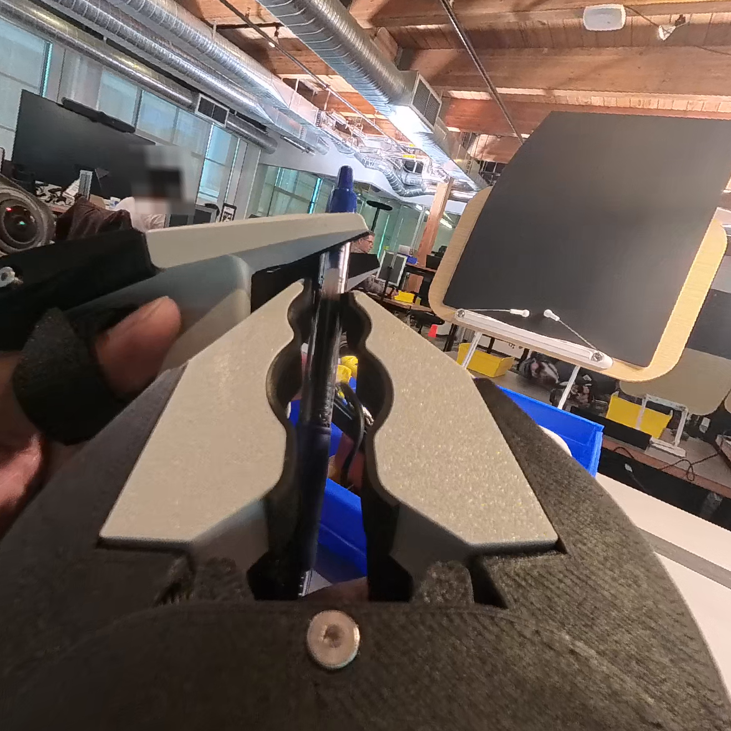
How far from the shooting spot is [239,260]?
127mm

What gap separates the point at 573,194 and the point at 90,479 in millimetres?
754

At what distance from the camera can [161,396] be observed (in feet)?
0.280

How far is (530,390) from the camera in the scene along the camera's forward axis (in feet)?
6.687

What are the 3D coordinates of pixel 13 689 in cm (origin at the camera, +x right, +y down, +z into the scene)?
(-3.9, 3.5, 4.9)

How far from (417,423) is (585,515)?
30 mm

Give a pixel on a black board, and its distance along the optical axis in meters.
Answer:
(590, 236), 0.644 meters

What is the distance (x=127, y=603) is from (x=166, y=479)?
0.062 feet

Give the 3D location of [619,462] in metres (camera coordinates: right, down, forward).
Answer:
(0.871, 0.326, 1.668)

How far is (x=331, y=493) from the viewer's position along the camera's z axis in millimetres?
294

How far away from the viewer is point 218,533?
6.5 cm

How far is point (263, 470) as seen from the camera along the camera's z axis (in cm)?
7.4

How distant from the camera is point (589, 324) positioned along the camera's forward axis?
0.613 metres

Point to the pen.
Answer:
(323, 345)

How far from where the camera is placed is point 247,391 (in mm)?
89

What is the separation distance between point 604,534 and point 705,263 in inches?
25.27
